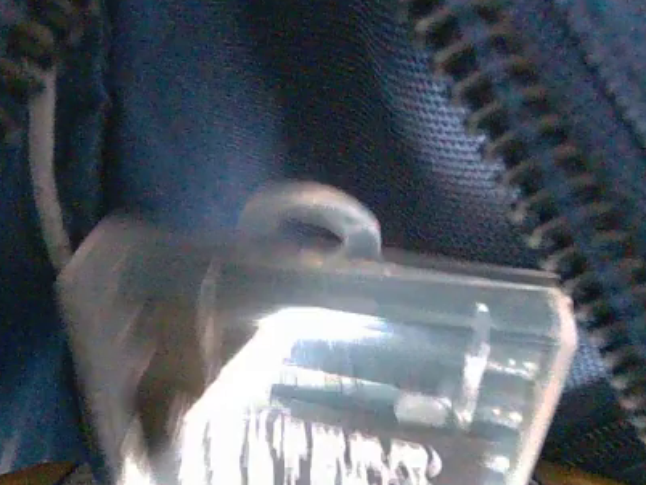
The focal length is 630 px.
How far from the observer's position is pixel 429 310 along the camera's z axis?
80 millimetres

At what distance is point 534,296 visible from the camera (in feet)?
0.255

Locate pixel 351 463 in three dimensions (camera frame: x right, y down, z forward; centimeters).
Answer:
(0.4, 3.1, 8.6)

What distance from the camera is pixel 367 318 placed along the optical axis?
0.081m

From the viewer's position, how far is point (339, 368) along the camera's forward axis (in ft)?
0.272

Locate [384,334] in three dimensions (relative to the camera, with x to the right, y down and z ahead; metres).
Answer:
(0.008, 0.012, 0.081)

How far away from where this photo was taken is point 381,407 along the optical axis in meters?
0.083

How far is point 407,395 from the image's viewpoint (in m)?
0.082

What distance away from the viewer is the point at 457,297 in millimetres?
80

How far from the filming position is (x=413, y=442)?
83mm

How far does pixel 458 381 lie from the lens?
81mm

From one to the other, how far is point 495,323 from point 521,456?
19mm

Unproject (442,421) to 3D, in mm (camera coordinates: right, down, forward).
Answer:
(16, 24, 82)
